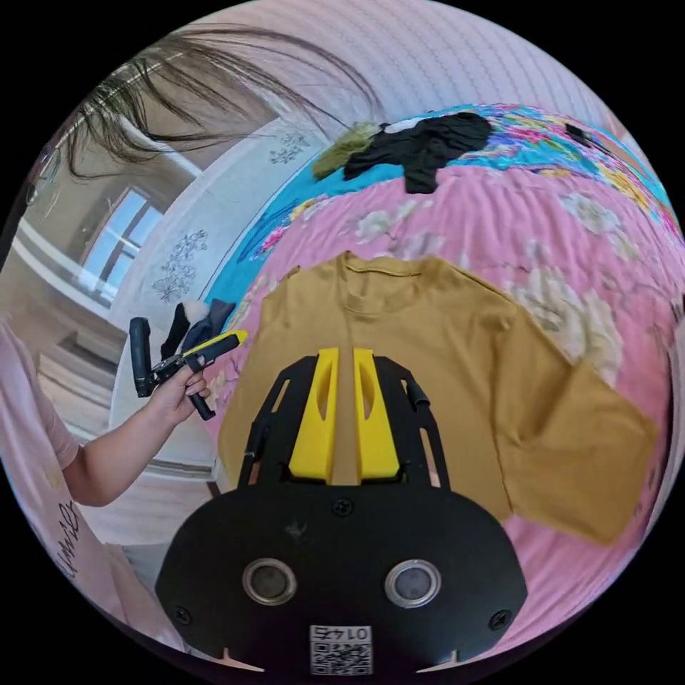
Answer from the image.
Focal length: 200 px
Which lies at the greater depth: the surface at x=495, y=489 or the surface at x=217, y=209? Answer: The surface at x=217, y=209.
Can you tell me whether the surface at x=449, y=290 or the surface at x=485, y=300 is closer to the camera? Answer: The surface at x=485, y=300.
Would you say the surface at x=299, y=438 sits under 3 centimetres away from the camera? Answer: No.
which one is more distant the surface at x=440, y=232 or the surface at x=255, y=203 Answer: The surface at x=255, y=203.
Find the distance between the surface at x=255, y=203 and the surface at x=485, y=300. Give it in centimetres. Answer: Approximately 119.7 centimetres.
